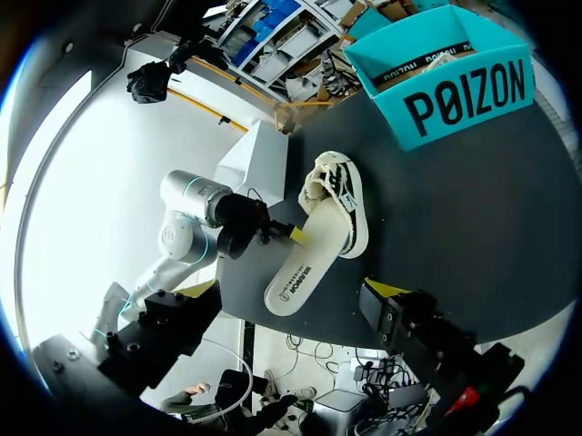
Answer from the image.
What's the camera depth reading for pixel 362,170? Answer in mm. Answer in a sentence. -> Along the camera's viewing axis, pixel 362,170 is 407mm out.
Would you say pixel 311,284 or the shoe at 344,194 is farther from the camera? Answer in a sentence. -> Seen from the camera, of pixel 311,284 and the shoe at 344,194 the further one is the shoe at 344,194.
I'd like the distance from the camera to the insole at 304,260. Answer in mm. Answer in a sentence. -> The insole at 304,260 appears at a camera distance of 313mm.
